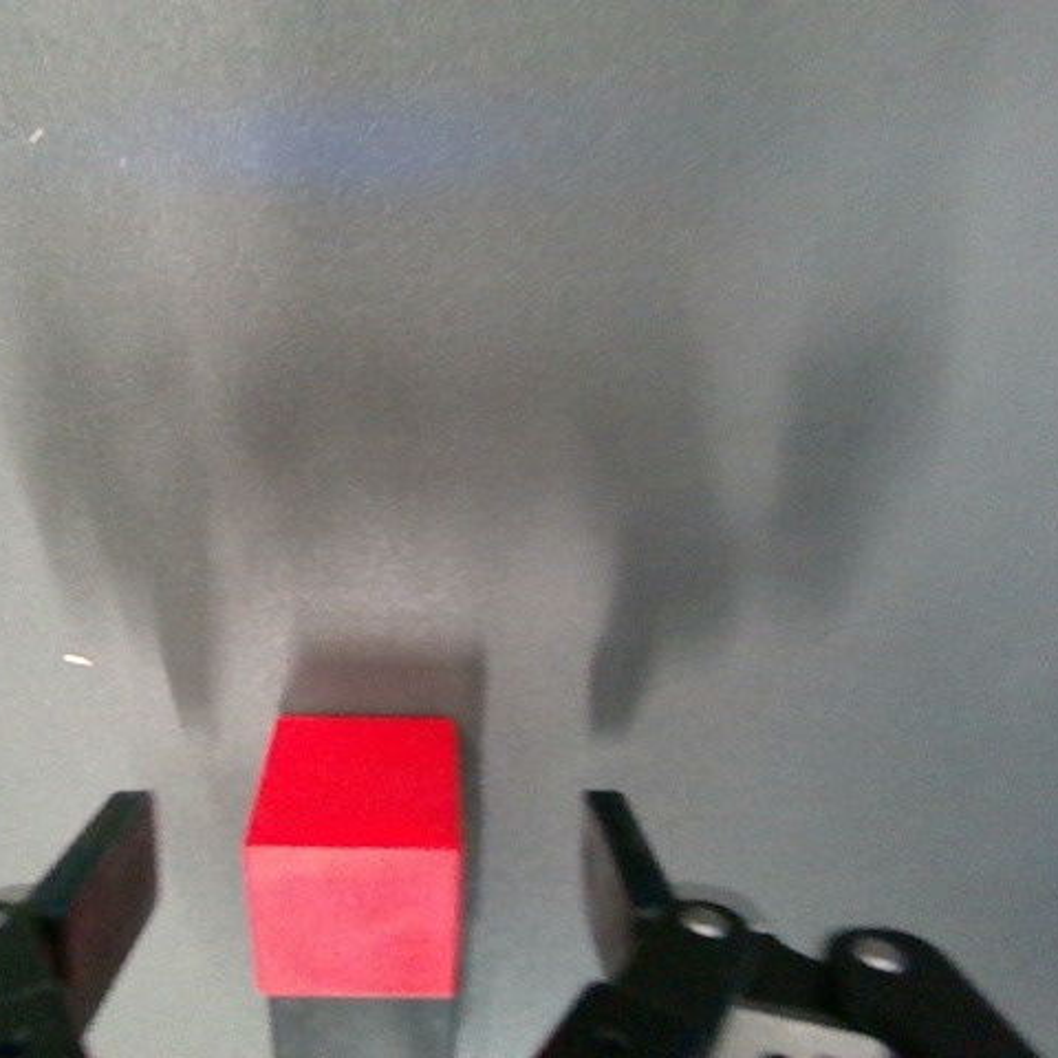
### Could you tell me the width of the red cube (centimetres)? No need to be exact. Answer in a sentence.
The true width of the red cube is 3 cm.

